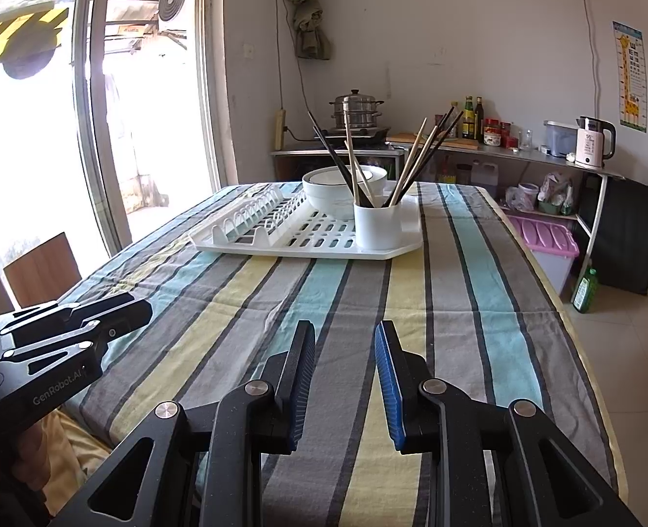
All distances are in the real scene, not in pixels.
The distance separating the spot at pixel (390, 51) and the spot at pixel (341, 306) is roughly 177.8 cm.
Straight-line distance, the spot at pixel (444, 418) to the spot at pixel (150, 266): 50.5 cm.
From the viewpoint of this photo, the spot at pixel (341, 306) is 32.8 cm away.
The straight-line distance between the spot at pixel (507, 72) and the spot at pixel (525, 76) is 11.1 cm.
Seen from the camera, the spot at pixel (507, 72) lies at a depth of 119.9 cm.
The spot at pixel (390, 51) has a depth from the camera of 145.4 cm.
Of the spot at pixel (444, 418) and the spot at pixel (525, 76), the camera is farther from the spot at pixel (525, 76).
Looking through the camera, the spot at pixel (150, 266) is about 45.0 cm away.
